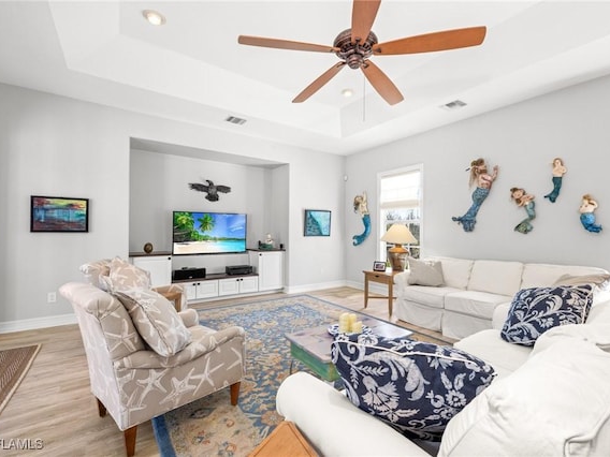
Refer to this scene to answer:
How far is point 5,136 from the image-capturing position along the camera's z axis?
11.6ft

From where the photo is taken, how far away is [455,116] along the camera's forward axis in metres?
4.19

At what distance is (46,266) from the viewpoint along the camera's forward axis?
3.72 meters

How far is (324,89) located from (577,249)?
367 centimetres

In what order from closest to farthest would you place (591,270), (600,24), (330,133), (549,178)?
(600,24) < (591,270) < (549,178) < (330,133)

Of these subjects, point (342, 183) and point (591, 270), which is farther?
point (342, 183)

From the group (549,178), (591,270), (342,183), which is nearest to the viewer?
(591,270)

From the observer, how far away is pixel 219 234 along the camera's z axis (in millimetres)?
5489

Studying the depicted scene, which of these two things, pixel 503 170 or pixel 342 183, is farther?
pixel 342 183

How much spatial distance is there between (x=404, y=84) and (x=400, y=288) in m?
2.73

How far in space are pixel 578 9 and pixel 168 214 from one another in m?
5.68

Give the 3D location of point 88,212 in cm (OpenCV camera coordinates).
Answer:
(-283, -21, 394)

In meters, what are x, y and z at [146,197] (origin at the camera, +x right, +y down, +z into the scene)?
(-2.65, -0.51, 5.00)

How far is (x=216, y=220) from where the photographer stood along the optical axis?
5.45 meters

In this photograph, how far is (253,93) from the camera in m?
4.17

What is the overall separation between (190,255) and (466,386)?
506 cm

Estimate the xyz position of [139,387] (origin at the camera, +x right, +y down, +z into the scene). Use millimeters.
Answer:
(-874, 841, 1578)

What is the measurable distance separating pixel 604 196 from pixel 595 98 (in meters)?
1.07

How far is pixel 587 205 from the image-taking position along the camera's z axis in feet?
10.1

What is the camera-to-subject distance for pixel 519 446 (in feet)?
1.67

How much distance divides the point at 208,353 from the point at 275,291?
4.03 m

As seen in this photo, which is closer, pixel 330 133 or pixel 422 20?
pixel 422 20

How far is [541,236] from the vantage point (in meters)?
3.48
